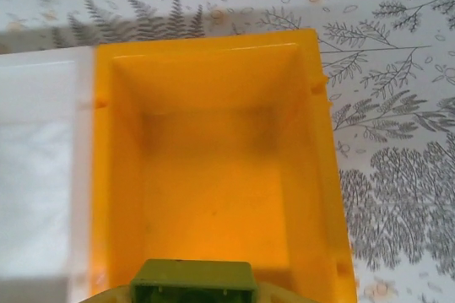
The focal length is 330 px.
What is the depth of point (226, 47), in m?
0.180
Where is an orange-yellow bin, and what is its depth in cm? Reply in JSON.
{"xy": [215, 163], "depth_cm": 23.7}
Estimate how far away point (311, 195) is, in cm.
17.1
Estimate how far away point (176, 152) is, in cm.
24.1
